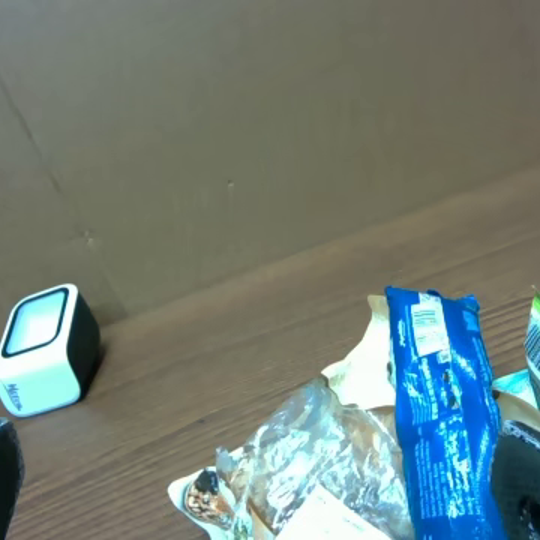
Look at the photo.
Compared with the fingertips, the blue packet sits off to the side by 97 mm to the right.
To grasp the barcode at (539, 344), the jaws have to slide right.
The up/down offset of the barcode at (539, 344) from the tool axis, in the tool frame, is 79 mm down.
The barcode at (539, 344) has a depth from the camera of 268 mm.
